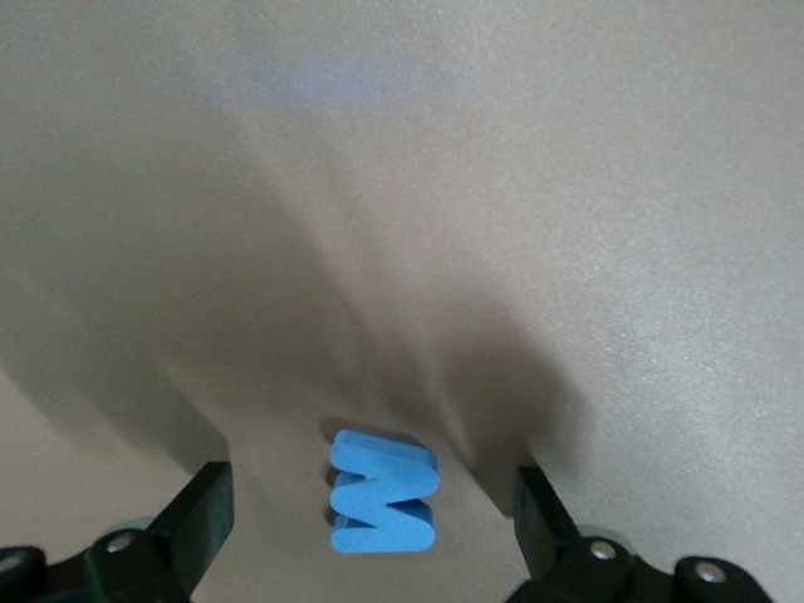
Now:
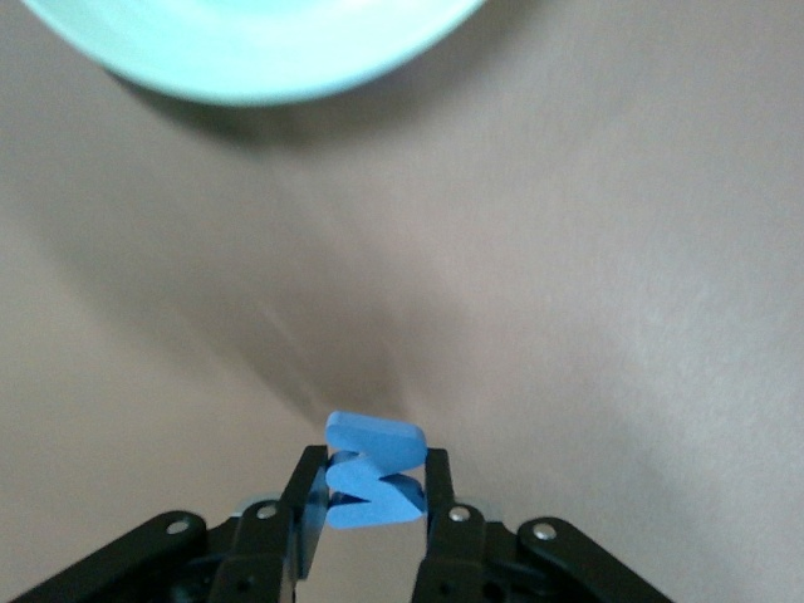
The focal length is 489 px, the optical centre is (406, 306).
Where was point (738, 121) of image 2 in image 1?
out of view
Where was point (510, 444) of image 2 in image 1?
[587, 281]
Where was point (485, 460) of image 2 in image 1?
[546, 307]
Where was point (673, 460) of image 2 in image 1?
out of view
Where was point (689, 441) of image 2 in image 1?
out of view
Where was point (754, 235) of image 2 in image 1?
out of view
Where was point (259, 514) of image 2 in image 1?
on the gripper
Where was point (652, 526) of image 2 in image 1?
[781, 417]
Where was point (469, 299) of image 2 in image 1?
[550, 27]
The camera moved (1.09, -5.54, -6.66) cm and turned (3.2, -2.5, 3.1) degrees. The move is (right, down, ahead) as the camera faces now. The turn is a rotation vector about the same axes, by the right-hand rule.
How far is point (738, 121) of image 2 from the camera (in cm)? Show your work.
Same point in image 1: out of view, so can't triangulate
Depth by eye: about 15.2 cm
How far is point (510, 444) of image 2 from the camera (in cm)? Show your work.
Same point in image 1: (587, 281)
Lens distortion: small
Corrected for the turn = (587, 281) rotated by (-3.2, 2.5, -3.1) degrees = (610, 298)
Parallax in y = 298 - 444 = -146 px
Pixels from centre = 298 - 306 = -8 px
Depth = (focal length * move down - pixels from centre * move ahead) / parallax = (489 * (-5.54) - (-8) * (-6.66)) / (-146) = (-2709.06 - 53.28) / (-146) = -2762.34 / (-146) = 18.9 cm
